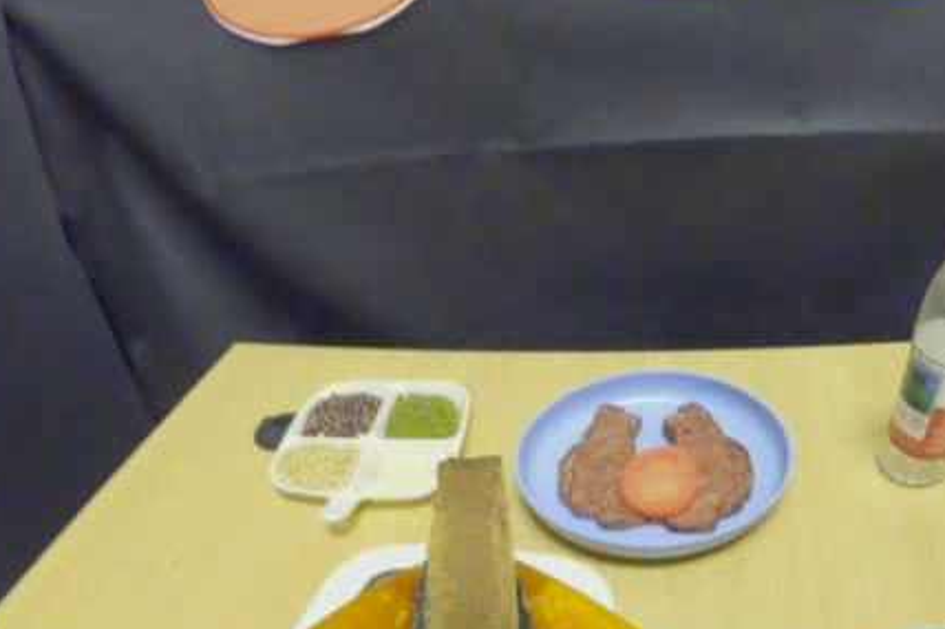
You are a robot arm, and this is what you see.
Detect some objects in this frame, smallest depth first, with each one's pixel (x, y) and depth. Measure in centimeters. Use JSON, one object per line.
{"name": "red tomato slice", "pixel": [656, 484], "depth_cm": 47.4}
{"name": "brown meat patty", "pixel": [725, 468], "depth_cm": 48.8}
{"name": "brown meat patty", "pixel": [590, 473], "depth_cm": 51.2}
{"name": "white divided tray", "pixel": [378, 468], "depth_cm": 54.6}
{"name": "blue plate", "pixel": [650, 396], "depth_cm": 59.2}

